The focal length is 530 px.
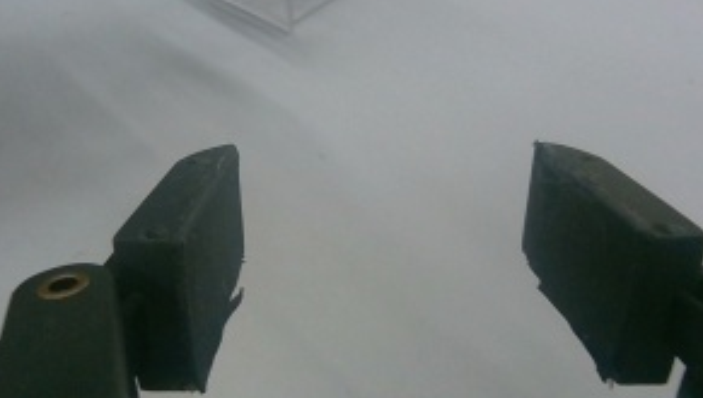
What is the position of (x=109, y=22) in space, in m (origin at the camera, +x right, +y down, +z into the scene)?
(-0.154, -0.112, 0.329)

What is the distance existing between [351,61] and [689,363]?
0.248 m

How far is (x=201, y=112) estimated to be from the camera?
273mm

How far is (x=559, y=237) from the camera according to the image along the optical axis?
0.093 metres

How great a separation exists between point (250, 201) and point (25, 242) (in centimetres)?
9.7

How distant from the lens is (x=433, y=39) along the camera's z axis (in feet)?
1.001

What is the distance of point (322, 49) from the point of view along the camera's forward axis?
303 mm

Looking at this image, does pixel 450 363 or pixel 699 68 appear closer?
pixel 450 363

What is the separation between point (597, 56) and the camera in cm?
29.0

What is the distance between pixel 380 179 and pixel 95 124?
151 millimetres

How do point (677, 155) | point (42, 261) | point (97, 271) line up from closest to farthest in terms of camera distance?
point (97, 271)
point (42, 261)
point (677, 155)

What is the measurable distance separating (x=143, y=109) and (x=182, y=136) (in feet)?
0.106

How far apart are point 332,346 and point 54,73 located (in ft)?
0.761

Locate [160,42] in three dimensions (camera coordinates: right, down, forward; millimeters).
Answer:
(-115, -95, 313)

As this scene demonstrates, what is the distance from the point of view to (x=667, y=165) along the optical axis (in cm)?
23.9

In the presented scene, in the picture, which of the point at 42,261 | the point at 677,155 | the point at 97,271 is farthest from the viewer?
the point at 677,155

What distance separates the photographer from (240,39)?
1.024ft

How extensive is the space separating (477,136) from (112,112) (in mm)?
189

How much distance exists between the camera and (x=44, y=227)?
0.749ft

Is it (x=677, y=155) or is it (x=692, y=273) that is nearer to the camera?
(x=692, y=273)

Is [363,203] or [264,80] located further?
[264,80]

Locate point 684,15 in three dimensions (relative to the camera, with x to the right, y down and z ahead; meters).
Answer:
(0.200, -0.110, 0.312)

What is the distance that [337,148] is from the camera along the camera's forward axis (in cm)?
25.3
